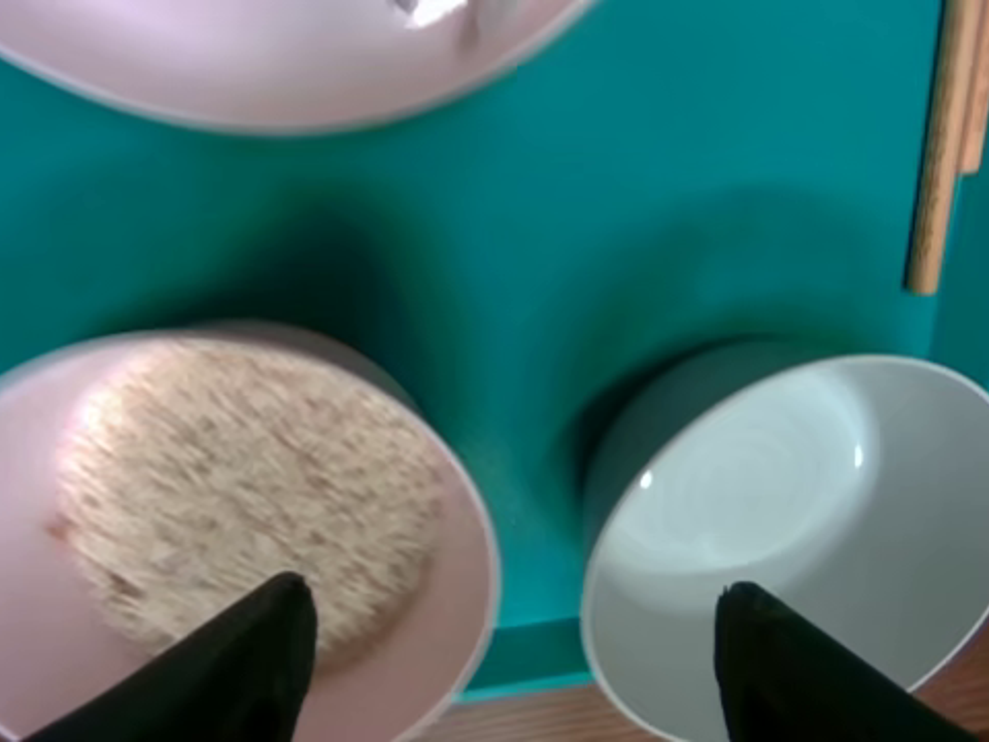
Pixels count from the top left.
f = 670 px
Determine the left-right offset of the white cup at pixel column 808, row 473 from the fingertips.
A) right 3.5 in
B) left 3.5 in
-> A
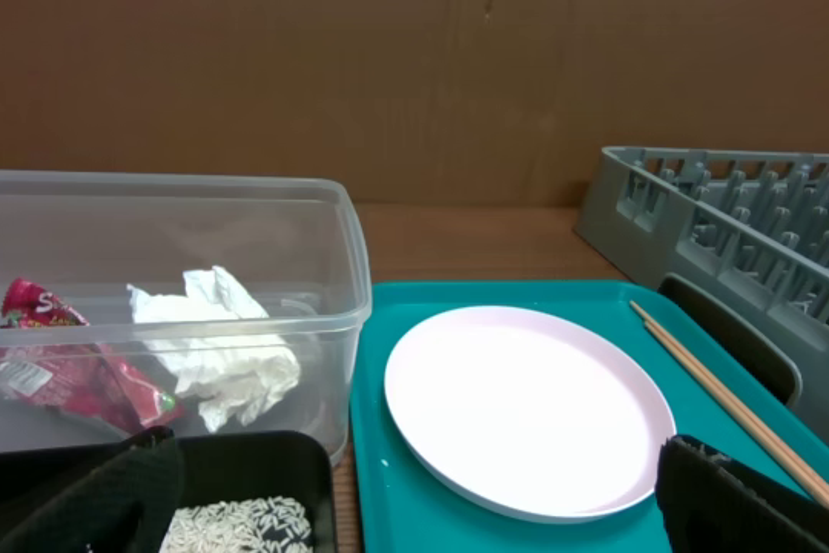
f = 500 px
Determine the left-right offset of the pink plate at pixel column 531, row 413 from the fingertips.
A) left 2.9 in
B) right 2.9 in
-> B
